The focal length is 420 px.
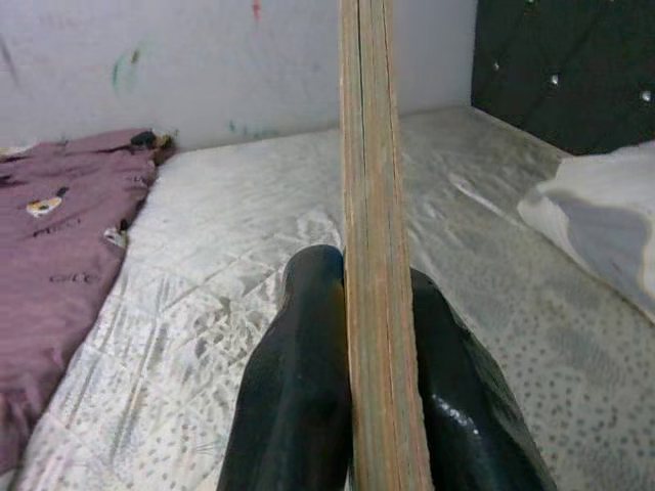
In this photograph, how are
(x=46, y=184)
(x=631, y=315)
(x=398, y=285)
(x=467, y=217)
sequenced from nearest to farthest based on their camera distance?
1. (x=398, y=285)
2. (x=631, y=315)
3. (x=467, y=217)
4. (x=46, y=184)

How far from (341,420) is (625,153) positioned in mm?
851

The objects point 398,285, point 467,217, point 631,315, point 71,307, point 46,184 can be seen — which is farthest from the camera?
point 46,184

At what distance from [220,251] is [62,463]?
446 millimetres

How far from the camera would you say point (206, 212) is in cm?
100.7

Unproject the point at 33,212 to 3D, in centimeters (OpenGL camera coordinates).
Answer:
(-74.0, 8.4, -103.3)

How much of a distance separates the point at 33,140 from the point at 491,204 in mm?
1391

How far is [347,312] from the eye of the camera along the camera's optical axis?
0.220 ft

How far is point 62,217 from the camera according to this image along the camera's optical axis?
99.3cm

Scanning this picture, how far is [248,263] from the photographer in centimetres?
80.0

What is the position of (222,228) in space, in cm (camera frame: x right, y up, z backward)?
(-24.0, 3.8, -92.9)

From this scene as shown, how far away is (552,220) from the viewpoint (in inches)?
28.71

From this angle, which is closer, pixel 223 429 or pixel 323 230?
pixel 223 429

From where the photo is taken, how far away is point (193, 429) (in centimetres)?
50.8

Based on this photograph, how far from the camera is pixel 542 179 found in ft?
3.206

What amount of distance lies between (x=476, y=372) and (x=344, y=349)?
2.0 centimetres

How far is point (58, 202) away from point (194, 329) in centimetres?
67.8

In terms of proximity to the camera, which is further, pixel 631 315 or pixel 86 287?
pixel 86 287

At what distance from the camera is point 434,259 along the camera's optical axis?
0.754 metres

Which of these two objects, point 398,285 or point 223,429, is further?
point 223,429

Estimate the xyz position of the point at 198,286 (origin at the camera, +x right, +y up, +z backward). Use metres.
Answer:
(-0.240, -0.075, -0.755)

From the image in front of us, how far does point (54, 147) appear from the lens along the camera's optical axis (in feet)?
4.245

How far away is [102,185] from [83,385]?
689 millimetres
